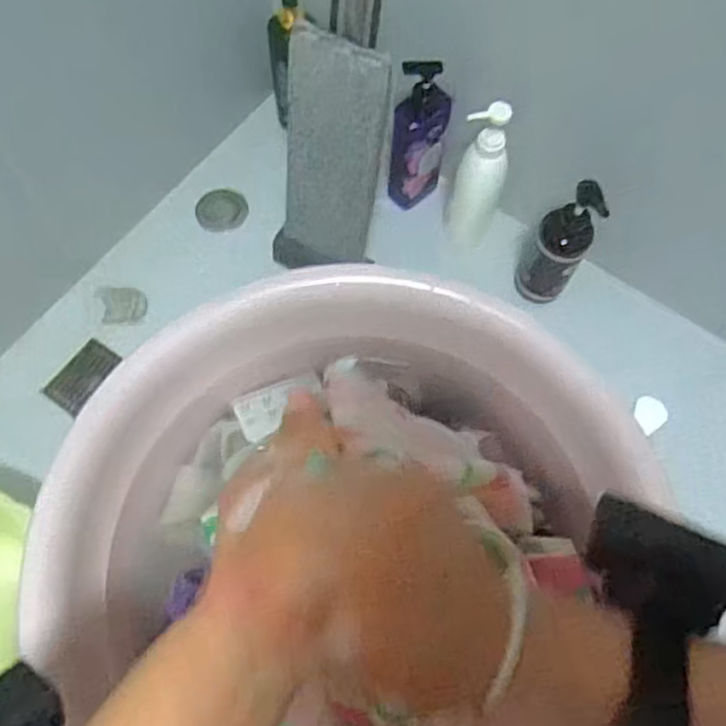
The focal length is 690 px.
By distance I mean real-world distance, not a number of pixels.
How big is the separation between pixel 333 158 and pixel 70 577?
1.780ft

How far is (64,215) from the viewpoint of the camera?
0.897m

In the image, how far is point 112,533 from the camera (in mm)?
463

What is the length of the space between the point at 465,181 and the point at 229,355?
508 millimetres

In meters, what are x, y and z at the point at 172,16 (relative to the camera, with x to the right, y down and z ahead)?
(-0.253, -0.459, 0.909)

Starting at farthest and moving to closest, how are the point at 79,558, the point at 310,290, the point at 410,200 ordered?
the point at 410,200 > the point at 310,290 > the point at 79,558

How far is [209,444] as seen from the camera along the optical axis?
1.751 ft

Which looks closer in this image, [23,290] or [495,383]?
[495,383]

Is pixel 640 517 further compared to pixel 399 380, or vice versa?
pixel 399 380

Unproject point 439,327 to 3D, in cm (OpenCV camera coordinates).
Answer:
(5.8, -2.7, 51.9)

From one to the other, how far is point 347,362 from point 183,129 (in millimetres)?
639

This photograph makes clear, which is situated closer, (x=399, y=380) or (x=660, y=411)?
(x=399, y=380)

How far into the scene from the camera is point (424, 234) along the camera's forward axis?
103.5 cm

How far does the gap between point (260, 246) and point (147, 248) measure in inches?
6.73

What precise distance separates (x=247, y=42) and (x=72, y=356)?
508 mm

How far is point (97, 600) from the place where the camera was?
0.447m

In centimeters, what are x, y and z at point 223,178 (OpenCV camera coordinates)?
(-20.9, -27.6, 102.7)

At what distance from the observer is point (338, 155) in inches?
31.06

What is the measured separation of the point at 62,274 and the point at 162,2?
1.244ft

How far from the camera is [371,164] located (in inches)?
30.35

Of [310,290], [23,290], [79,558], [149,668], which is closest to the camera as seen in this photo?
[149,668]

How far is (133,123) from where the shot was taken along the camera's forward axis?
929mm

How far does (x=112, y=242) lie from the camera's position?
0.963m
